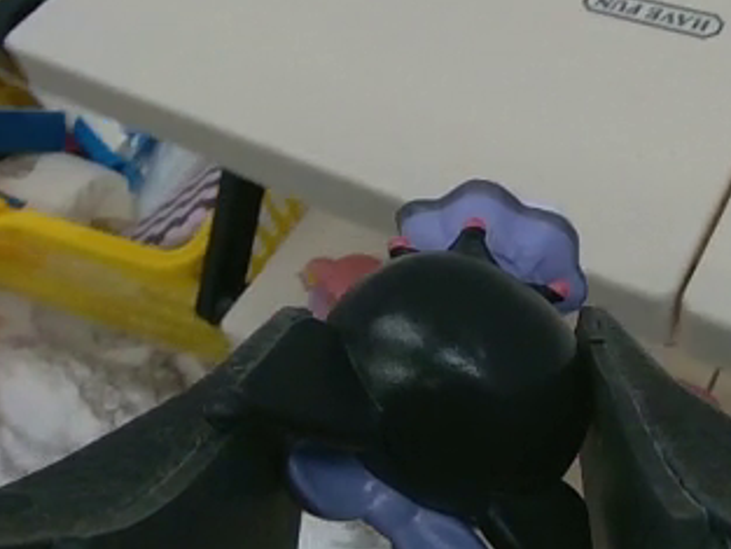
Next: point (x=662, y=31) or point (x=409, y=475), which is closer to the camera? Point (x=409, y=475).
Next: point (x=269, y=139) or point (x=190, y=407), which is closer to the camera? Point (x=190, y=407).
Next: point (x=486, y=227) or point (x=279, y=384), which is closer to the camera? Point (x=279, y=384).
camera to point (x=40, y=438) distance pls 29.7 in.
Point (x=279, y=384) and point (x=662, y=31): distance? 7.0 in.
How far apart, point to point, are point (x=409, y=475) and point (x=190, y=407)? 1.4 in.
